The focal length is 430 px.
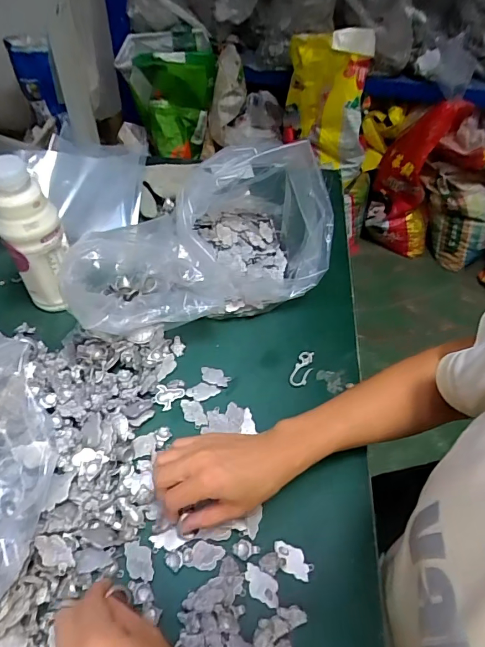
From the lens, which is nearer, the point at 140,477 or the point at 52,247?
the point at 140,477

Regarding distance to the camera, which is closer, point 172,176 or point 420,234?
point 172,176

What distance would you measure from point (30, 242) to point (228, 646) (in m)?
0.43

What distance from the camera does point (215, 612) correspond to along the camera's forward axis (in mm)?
343

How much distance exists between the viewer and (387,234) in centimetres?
178.3

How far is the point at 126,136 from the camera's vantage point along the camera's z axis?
1666 millimetres

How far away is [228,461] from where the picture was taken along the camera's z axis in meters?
0.36

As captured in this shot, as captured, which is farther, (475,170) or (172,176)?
(475,170)

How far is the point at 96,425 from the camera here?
0.42 m

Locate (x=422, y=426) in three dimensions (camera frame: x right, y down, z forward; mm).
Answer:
(182, 104, 430)

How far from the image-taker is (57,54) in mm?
607

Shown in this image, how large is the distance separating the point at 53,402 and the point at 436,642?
36.2 centimetres

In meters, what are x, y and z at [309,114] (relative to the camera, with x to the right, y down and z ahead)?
(0.247, -0.766, 1.568)

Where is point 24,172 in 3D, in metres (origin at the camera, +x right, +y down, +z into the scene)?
(-0.224, -0.155, 0.438)

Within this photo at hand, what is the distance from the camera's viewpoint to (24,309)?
562mm

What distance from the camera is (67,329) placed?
550mm

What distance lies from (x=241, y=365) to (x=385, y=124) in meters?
1.50

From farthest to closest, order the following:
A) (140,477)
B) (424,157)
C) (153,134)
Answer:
(153,134) → (424,157) → (140,477)

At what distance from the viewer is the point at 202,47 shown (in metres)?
1.62

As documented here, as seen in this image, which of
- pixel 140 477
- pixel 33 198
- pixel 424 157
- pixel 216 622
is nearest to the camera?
pixel 216 622

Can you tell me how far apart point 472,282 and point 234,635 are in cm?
160.6

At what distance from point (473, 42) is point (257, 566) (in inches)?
70.20

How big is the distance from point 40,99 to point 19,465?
6.257 feet
